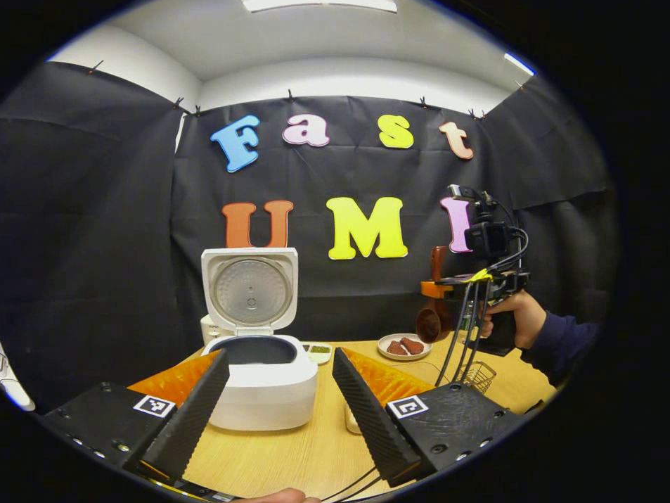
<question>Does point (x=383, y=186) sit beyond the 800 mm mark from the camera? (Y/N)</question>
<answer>Y</answer>
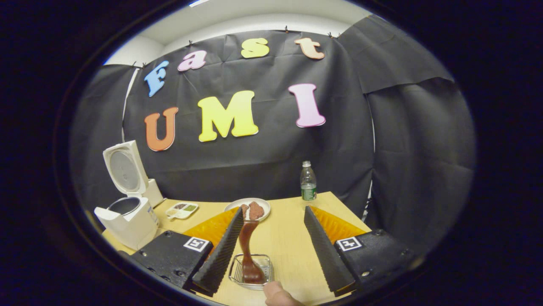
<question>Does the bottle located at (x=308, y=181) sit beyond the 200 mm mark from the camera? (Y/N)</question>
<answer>Y</answer>
